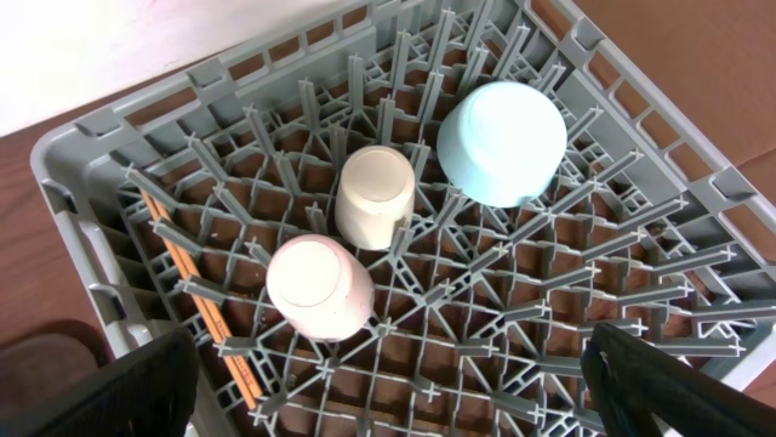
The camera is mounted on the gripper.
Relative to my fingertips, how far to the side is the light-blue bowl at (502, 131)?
Right 9.9 centimetres.
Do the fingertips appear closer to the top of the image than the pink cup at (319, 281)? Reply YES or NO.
NO.
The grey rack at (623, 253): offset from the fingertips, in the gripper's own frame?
Right 23.7 centimetres / down 12.4 centimetres / forward 27.1 centimetres.
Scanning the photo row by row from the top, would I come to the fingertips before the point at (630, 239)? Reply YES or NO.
NO.
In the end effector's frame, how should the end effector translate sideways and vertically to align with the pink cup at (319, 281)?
Left 4.3 centimetres / down 7.1 centimetres.
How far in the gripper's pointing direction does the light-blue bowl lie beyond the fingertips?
26.5 centimetres.
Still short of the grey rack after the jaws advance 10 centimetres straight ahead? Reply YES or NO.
YES.
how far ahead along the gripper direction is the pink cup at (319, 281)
14.1 centimetres.
